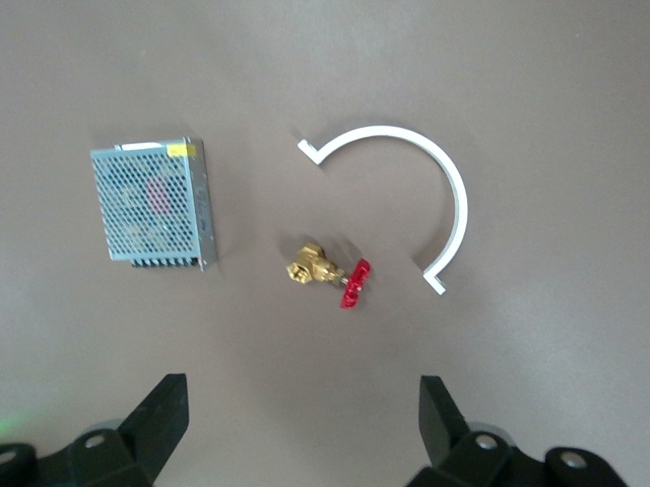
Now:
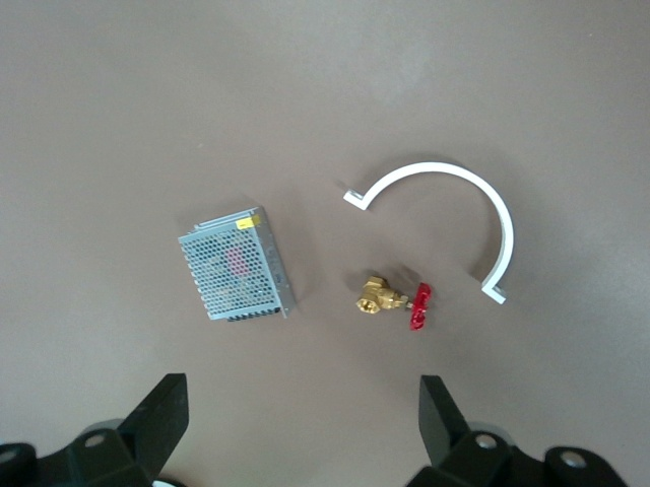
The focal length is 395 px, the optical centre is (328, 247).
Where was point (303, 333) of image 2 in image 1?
[218, 295]
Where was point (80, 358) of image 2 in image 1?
out of view
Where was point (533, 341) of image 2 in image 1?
[461, 341]
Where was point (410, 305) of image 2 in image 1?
[345, 281]
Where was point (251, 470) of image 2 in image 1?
hidden
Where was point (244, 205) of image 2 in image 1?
[180, 134]
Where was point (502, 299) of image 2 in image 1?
[441, 290]
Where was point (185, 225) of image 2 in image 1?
[103, 143]
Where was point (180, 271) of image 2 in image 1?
[84, 194]
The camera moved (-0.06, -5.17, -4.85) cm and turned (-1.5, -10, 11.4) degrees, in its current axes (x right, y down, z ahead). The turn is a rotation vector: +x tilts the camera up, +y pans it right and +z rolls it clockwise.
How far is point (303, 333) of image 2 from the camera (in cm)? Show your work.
Match in image 1: (218, 295)
Lens distortion: small
Without the rotation = (218, 295) rotated by (1.5, 10, -11.4) degrees = (299, 297)
Parallax in y = 297 - 333 = -36 px
Pixels from centre = 297 - 247 = 50 px
Depth = (focal length * move down - pixels from centre * move ahead) / parallax = (395 * (-5.17) - 50 * (-4.85)) / (-36) = (-2042.15 - (-242.5)) / (-36) = -1799.65 / (-36) = 50.0 cm
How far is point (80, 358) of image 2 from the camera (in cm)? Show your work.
Match in image 1: out of view, so can't triangulate
Depth by eye ≈ 61.1 cm
